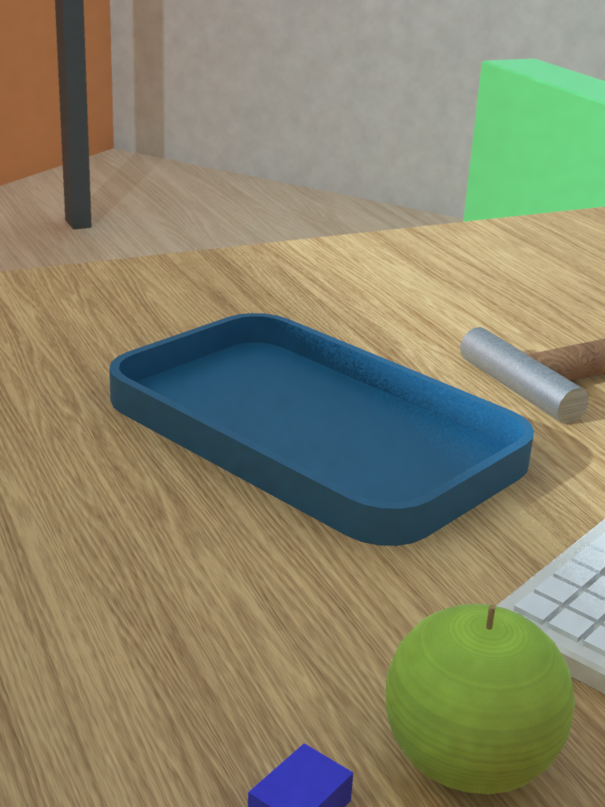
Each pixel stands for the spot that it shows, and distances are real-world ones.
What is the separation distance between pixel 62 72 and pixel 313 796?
3.159 metres

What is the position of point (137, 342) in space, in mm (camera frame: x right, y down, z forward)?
(-123, -45, 856)

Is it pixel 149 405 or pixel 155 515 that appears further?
pixel 149 405

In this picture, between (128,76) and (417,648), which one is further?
(128,76)

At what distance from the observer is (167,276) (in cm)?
98.1

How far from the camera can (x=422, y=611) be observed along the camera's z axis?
0.580 meters

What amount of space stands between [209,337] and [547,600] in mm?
356

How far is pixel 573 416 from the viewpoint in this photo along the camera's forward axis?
770mm

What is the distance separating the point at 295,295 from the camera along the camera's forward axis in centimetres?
95.6

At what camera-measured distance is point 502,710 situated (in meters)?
0.434

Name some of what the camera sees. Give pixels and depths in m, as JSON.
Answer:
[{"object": "hammer", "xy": [538, 371], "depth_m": 0.783}]

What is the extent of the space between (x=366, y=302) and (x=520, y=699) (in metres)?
0.551

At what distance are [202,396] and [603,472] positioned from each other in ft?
0.872

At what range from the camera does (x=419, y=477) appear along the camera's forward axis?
692 mm

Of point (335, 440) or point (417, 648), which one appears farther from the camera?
point (335, 440)

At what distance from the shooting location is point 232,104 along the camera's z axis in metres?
4.048

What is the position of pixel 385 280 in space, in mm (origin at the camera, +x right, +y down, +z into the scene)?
(72, -107, 998)

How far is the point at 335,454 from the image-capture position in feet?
2.338
